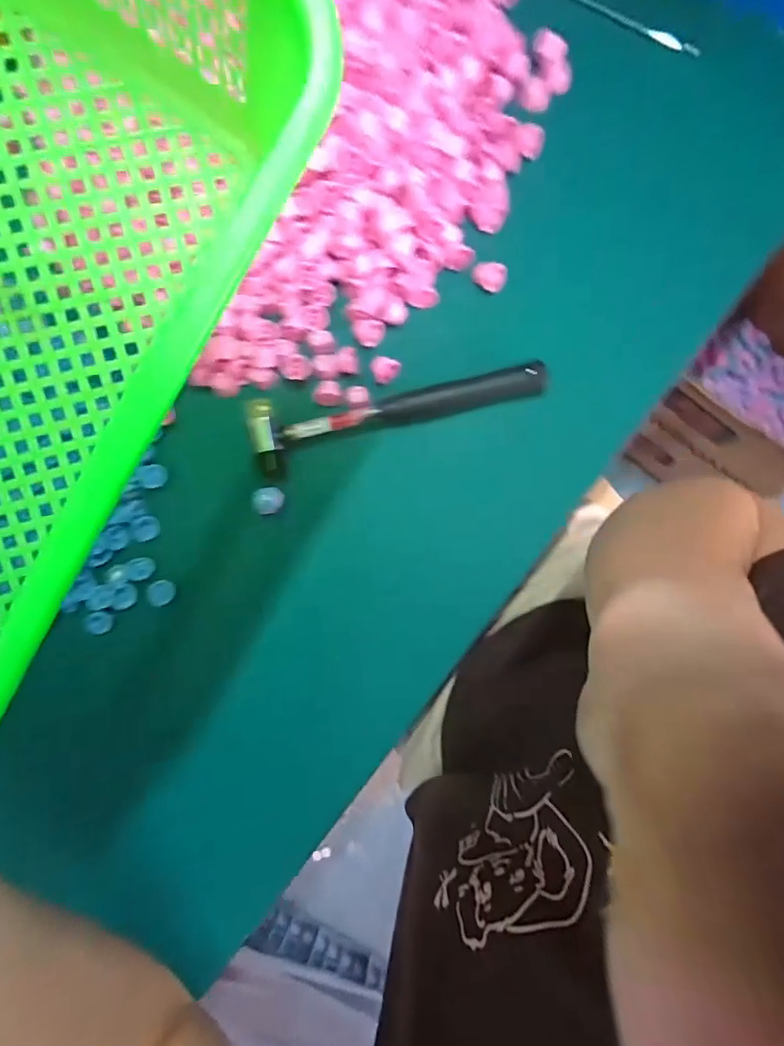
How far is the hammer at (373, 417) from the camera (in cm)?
42.1
